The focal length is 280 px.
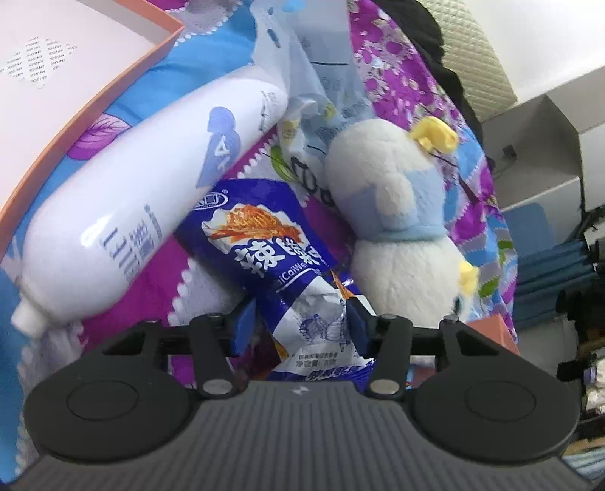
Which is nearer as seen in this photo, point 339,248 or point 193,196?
point 193,196

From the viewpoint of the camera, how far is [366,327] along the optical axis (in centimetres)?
10.4

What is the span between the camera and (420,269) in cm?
19.5

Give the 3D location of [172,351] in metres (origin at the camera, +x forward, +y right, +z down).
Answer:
(0.085, -0.045, 0.040)

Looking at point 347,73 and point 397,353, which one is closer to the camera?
point 397,353

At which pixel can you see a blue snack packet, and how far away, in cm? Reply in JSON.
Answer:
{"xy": [264, 241], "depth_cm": 16.4}

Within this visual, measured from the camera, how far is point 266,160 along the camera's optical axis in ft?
0.778

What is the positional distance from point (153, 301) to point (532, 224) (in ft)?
6.442

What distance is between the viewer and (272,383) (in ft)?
0.203

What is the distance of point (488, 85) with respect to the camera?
4.230ft

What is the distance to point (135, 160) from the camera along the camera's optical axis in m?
0.108

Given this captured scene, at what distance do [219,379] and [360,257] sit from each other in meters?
0.176

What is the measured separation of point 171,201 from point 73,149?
3.31 inches

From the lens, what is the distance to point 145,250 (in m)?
0.113

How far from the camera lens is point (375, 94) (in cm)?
31.1

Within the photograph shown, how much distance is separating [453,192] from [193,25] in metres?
0.469

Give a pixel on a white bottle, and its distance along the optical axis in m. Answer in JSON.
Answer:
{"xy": [125, 211], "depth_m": 0.100}

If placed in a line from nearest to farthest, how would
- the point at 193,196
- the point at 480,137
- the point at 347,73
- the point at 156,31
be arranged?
the point at 193,196, the point at 156,31, the point at 347,73, the point at 480,137

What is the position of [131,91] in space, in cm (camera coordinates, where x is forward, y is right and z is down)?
(16.1, -12.7, -10.9)
